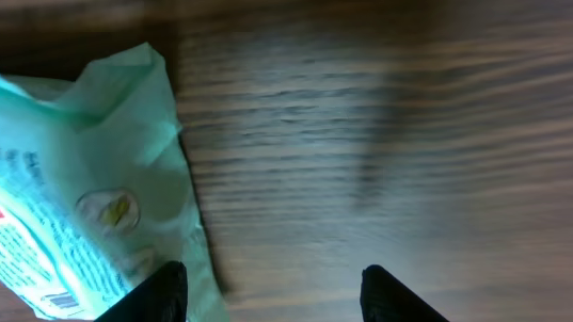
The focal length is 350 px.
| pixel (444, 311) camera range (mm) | 145 |
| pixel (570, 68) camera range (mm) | 72 |
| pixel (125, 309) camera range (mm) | 66 |
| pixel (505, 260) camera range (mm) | 118 |
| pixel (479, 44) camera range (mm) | 70 |
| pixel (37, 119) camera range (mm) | 56 |
